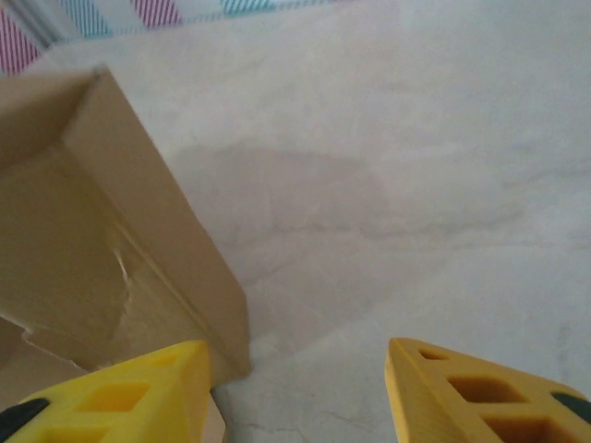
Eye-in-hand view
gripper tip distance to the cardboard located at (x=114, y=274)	6.9 centimeters
